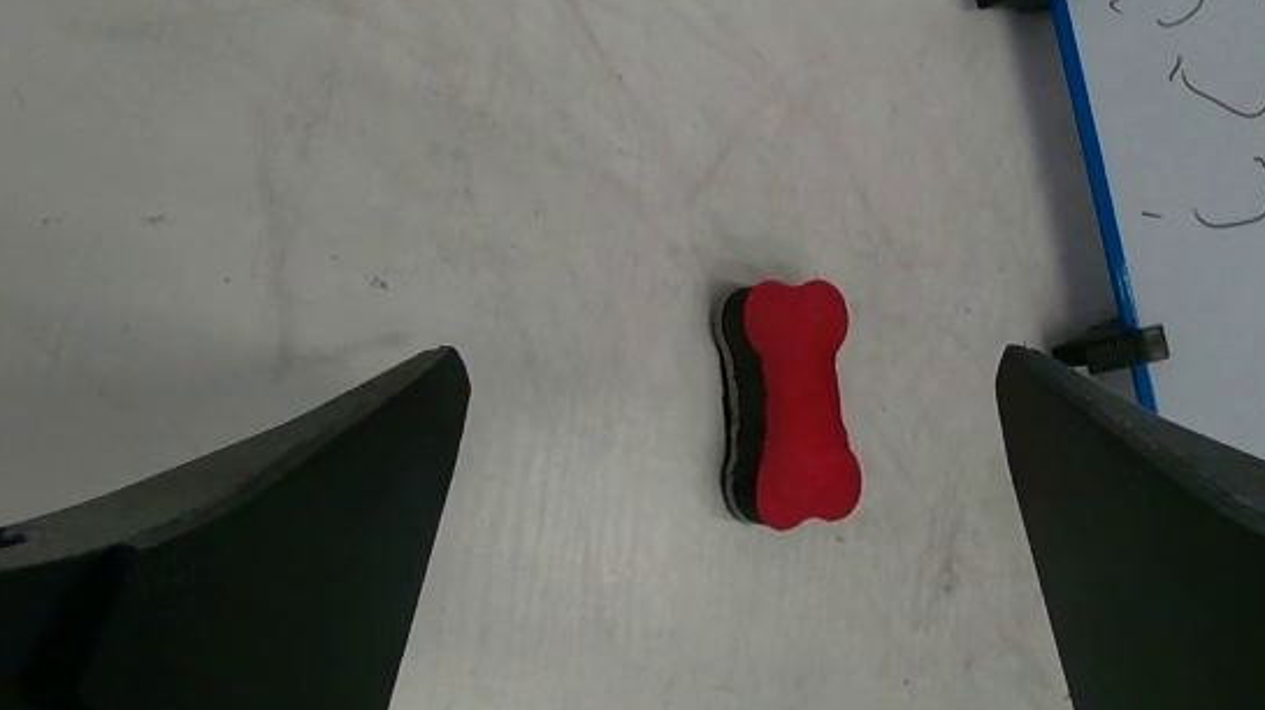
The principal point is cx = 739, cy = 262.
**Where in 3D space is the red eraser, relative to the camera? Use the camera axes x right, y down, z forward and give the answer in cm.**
(1.5, 6.0, 26.3)

